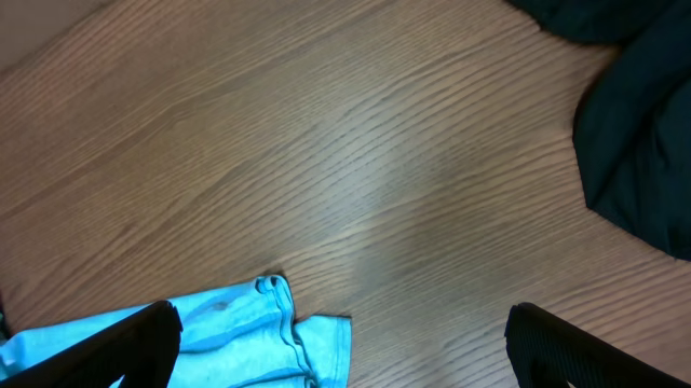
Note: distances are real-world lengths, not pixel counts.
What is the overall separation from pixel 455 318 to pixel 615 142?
246mm

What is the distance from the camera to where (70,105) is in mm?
444

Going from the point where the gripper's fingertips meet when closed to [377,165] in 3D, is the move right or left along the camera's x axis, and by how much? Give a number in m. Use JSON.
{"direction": "right", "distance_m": 0.039}

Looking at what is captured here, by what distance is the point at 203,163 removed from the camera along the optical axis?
0.422 m

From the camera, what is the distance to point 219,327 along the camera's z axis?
412mm

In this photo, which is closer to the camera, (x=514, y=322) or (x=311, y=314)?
(x=514, y=322)

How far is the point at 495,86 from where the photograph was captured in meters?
0.372

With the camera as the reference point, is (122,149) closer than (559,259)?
No

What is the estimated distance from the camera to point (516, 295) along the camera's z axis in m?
0.377

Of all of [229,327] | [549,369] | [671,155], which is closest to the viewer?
[549,369]

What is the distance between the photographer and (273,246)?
413mm

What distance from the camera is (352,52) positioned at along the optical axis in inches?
15.39

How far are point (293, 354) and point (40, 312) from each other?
35.2 centimetres

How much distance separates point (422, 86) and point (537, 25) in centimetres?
13.2

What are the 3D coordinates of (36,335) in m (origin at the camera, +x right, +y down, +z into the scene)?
(-0.405, 0.189, 0.458)

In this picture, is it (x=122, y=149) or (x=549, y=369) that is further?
(x=122, y=149)

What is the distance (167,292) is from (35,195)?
224 millimetres

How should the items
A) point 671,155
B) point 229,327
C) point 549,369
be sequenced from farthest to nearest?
point 229,327, point 671,155, point 549,369

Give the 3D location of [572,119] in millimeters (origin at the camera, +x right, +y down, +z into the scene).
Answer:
(241, -77, 364)

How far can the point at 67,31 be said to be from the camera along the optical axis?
437 mm

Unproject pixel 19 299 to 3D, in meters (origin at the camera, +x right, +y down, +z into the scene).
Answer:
(-0.433, 0.143, 0.466)

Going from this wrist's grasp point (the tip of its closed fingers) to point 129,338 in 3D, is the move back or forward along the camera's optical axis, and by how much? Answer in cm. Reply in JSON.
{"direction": "back", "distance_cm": 2.2}

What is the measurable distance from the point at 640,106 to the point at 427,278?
27.7cm

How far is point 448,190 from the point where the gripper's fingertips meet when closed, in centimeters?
31.3

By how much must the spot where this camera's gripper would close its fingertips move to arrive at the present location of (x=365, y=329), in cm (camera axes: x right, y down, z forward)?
(2.7, 12.2, 30.7)

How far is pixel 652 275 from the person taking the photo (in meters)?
0.360

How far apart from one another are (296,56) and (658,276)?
0.453 metres
